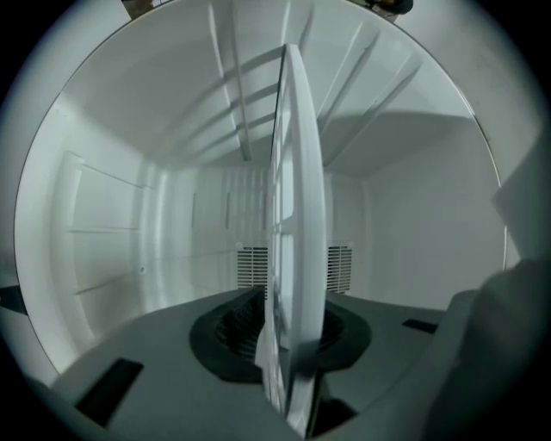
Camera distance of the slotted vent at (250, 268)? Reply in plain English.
Approximately 194 mm.
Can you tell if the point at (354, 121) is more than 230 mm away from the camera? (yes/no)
no
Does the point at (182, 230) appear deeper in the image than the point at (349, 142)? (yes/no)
yes
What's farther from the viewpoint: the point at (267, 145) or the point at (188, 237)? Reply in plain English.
The point at (188, 237) sits farther back.
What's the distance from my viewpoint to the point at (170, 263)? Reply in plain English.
Approximately 182 mm.
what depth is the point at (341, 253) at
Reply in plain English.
Around 207 mm.
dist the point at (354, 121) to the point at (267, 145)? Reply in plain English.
Just about 101 mm.
